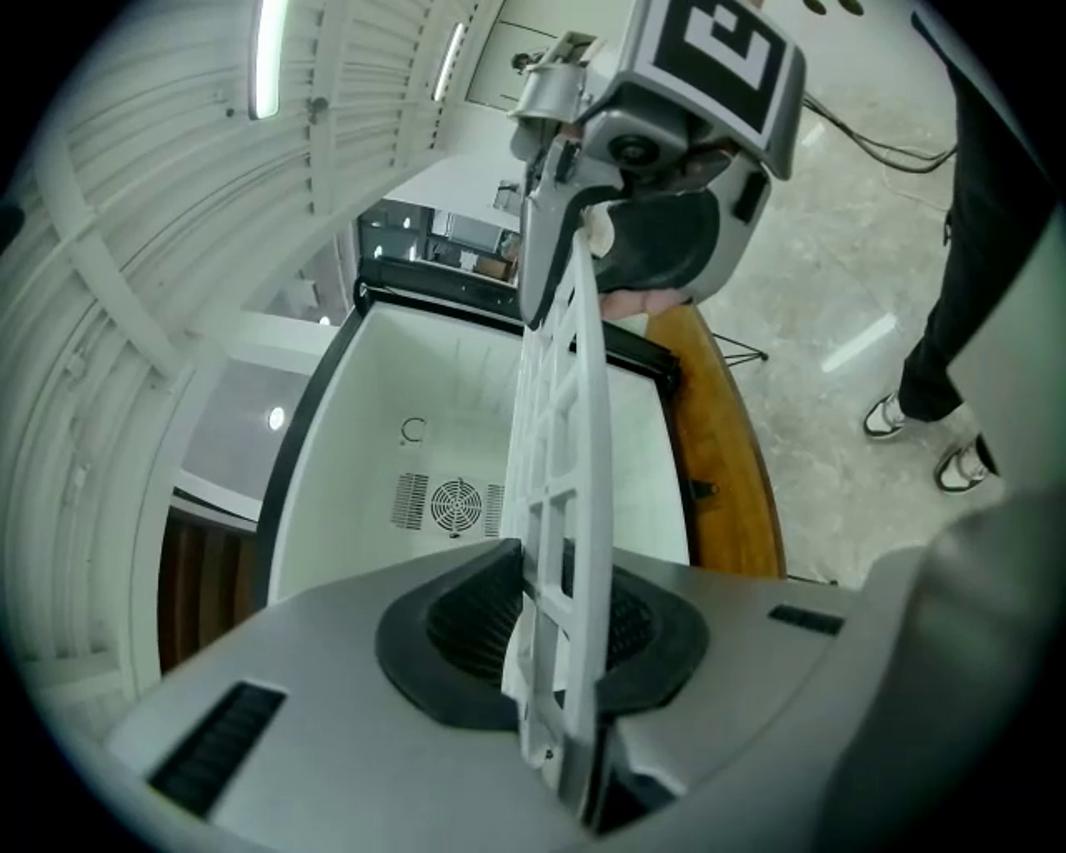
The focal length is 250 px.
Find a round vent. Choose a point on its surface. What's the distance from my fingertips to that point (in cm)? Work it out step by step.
Where the fingertips would meet: pixel (551, 538), depth ≈ 11.0 cm
Round vent: pixel (453, 505), depth ≈ 39.9 cm
Forward = object depth − fingertip depth = 39.9 − 11.0 = 28.9 cm
Right of the fingertips ≈ -14.3 cm
Down from the fingertips ≈ 8.5 cm
Straight-line distance = √(forward² + right² + down²) = √(28.9² + (-14.3)² + 8.5²) = 33.3 cm
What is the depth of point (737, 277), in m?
0.930
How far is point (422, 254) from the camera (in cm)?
469.5
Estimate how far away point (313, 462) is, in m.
0.178
